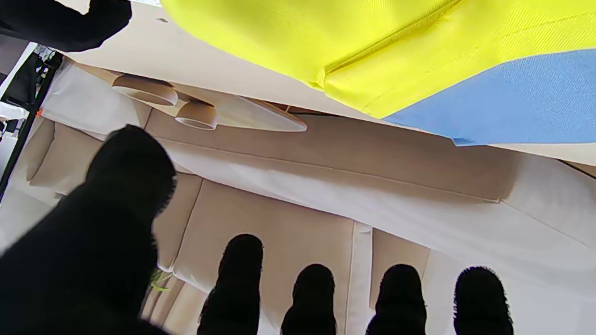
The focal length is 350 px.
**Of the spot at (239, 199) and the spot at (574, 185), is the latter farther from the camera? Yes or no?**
No

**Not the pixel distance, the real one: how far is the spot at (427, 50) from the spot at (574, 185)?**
17.5 in

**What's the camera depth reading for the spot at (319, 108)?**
23.6 in

